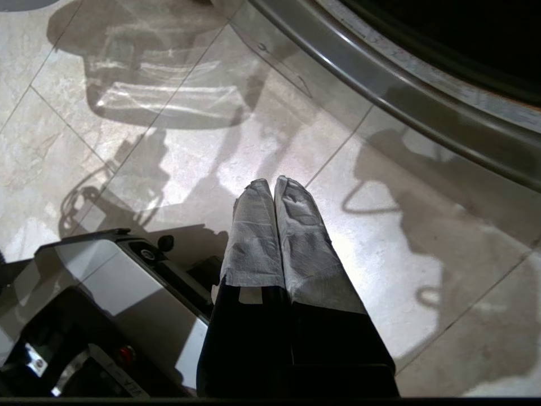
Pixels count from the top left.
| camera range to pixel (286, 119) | 0.672 metres |
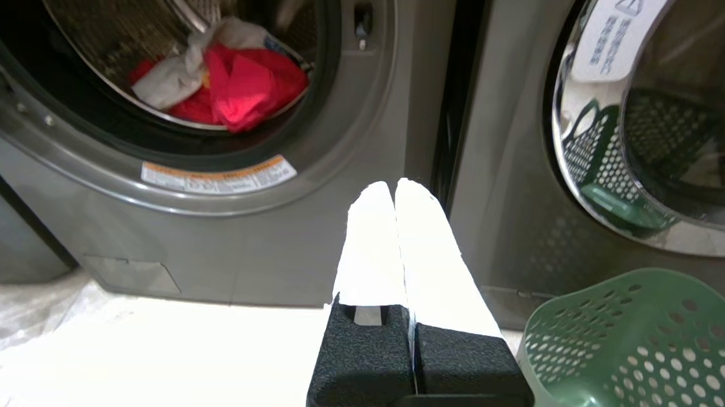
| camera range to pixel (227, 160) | 0.597 metres |
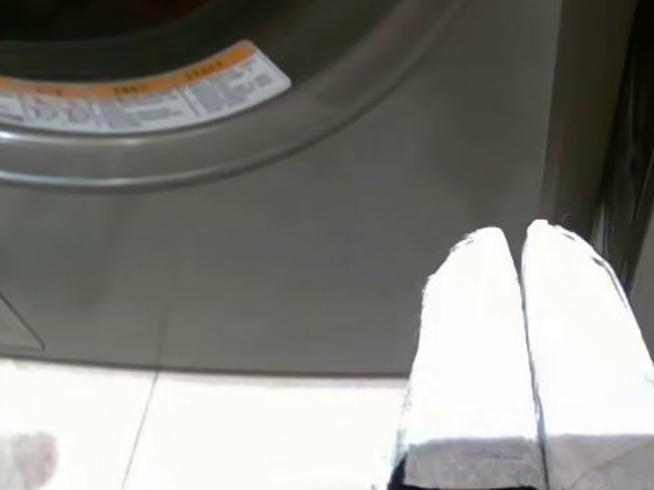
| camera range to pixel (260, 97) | 0.544 metres |
